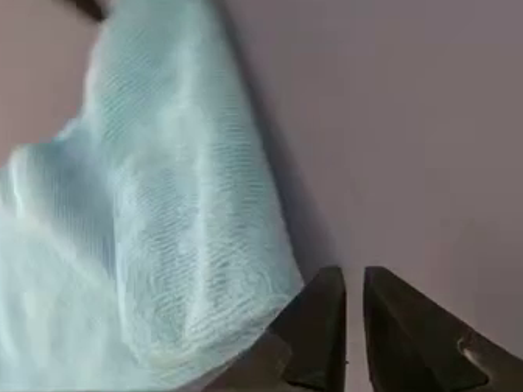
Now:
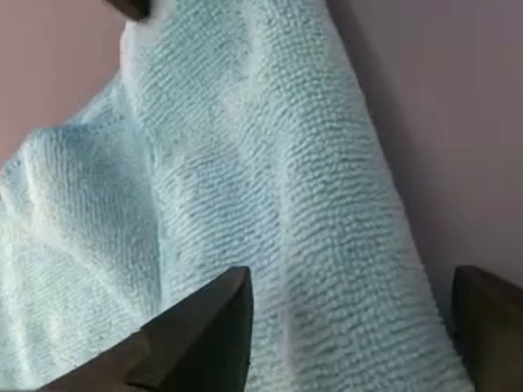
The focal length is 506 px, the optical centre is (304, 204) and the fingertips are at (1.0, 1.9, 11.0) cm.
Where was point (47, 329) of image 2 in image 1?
[26, 310]
